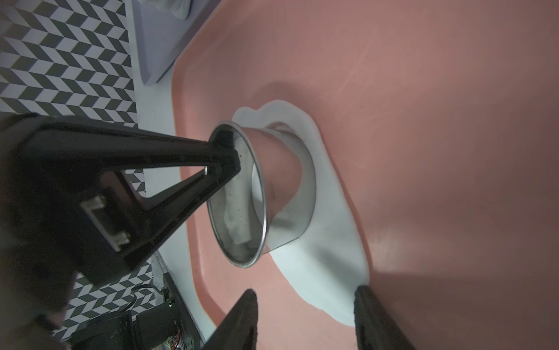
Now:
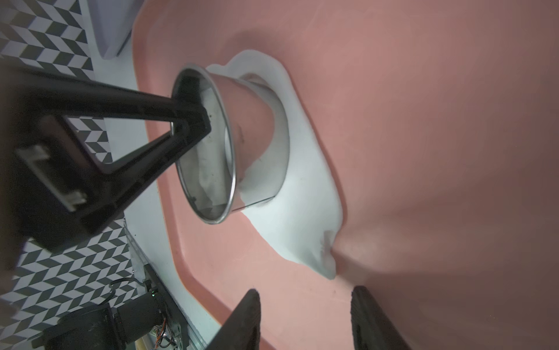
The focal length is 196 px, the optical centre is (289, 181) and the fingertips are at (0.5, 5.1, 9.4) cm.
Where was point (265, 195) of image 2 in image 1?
[289, 238]
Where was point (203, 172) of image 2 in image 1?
[229, 208]
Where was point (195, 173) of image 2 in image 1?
[222, 211]
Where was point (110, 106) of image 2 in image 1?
[157, 157]
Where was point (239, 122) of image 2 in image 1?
[271, 180]
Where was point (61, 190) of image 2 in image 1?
[110, 233]
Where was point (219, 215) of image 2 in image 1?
[247, 260]
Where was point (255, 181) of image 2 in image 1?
[281, 228]
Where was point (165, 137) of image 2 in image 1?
[199, 176]
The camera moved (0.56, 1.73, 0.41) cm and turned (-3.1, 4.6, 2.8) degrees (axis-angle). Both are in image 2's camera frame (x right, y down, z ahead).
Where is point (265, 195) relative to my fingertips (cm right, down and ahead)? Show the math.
In image 1: (289, 238)
Lens distortion: small
Corrected for the turn = (289, 238) rotated by (3.1, -4.6, -2.8) degrees = (276, 227)
Shift in y = 227 - 195 = 32 px
Pixels from centre = 227 - 181 = 46 px
Depth = (focal length · move down - pixels from centre · move ahead) / shift = (196 · 1.73 - 46 · 0.41) / 32 = (339.08 - 18.86) / 32 = 320.22 / 32 = 10.0 cm
Right of the camera = (x - centre x) · depth / focal length = (265 - 289) · 10.0 / 196 = -1.2 cm
Down from the camera = (y - centre y) · depth / focal length = (195 - 181) · 10.0 / 196 = 0.7 cm
From the fingertips = (right, down, depth) - fingertips = (-1.2, 0.7, 10.0) - (0.5, 5.1, 9.4) = (-1.7, -4.4, 0.6) cm
Would closing now pinch that exact spot? no
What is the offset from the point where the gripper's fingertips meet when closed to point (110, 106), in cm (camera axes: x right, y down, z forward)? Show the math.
In image 1: (157, 157)
Lens distortion: small
Corrected for the turn = (157, 157) rotated by (3.1, -4.6, -2.8) degrees = (130, 152)
Shift in y = 152 - 106 = 46 px
Pixels from centre = 152 - 181 = -29 px
Depth = (focal length · move down - pixels from centre · move ahead) / shift = (196 · 1.73 - (-29) · 0.41) / 46 = (339.08 - (-11.89)) / 46 = 350.97 / 46 = 7.6 cm
Right of the camera ≈ -7.0 cm
Down from the camera ≈ -2.7 cm
From the fingertips = (right, down, depth) - fingertips = (-7.0, -2.7, 7.6) - (0.5, 5.1, 9.4) = (-7.5, -7.8, -1.8) cm
Would closing now pinch that exact spot? no
